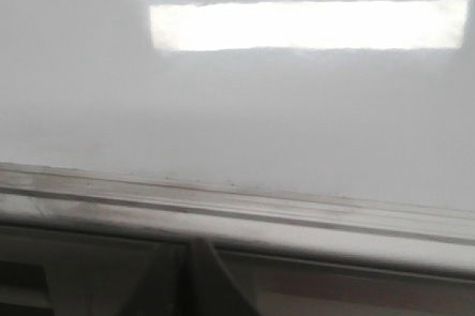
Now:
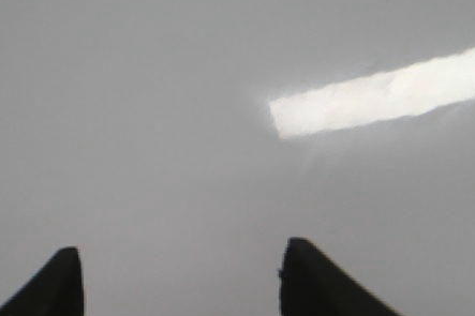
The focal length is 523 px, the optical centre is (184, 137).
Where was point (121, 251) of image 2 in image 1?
out of view
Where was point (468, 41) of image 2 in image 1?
out of view
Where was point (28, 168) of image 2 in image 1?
out of view
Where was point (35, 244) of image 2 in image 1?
out of view
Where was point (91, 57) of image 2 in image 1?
out of view
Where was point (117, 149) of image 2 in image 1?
out of view
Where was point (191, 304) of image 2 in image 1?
out of view
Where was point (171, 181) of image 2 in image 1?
out of view
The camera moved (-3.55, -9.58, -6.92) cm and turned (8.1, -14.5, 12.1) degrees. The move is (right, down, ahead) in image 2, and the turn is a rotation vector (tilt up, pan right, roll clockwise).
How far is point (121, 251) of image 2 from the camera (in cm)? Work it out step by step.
Match in image 1: out of view, so can't triangulate
Depth by eye ~ 31.3 cm
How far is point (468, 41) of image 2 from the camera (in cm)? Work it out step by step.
Match in image 1: out of view, so can't triangulate
Depth by eye ~ 27.6 cm
